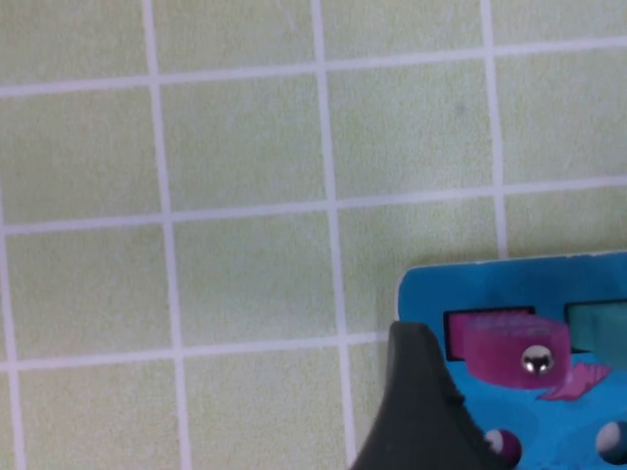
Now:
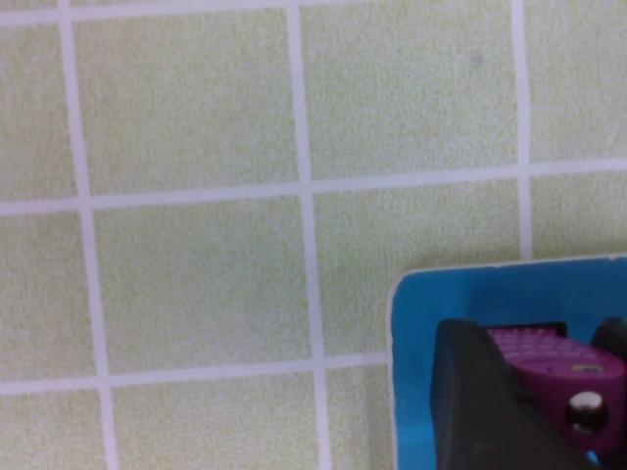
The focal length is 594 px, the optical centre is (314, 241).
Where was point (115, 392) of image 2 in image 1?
[186, 361]
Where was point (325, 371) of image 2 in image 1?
[347, 346]
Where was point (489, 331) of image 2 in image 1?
[472, 314]
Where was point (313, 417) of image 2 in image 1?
[339, 382]
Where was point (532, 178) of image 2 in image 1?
[505, 196]
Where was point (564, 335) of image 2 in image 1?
[533, 314]
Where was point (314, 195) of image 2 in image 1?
[338, 210]
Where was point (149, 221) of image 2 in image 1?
[214, 231]
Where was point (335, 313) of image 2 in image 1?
[355, 301]
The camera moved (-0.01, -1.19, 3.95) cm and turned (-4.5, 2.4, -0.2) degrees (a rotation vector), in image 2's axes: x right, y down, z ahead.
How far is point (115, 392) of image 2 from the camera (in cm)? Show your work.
Match in image 1: (186, 361)
Lens distortion: small
Without the rotation = (186, 361) rotated by (4.5, -2.4, 0.2) degrees = (161, 314)
Shift in y = 314 - 392 = -78 px
Pixels from centre = 314 - 241 = 73 px
Depth = (focal length × move down - pixels from centre × move ahead) / shift = (594 × (-1.19) - 73 × 3.95) / (-78) = (-706.86 - 288.35) / (-78) = -995.21 / (-78) = 12.8 cm
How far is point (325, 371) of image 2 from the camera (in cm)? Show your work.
Match in image 1: (347, 346)
Lens distortion: small
Without the rotation = (347, 346) rotated by (4.5, -2.4, 0.2) degrees = (322, 298)
Shift in y = 298 - 371 = -73 px
Pixels from centre = 298 - 241 = 57 px
Depth = (focal length × move down - pixels from centre × move ahead) / shift = (594 × (-1.19) - 57 × 3.95) / (-73) = (-706.86 - 225.15) / (-73) = -932.01 / (-73) = 12.8 cm
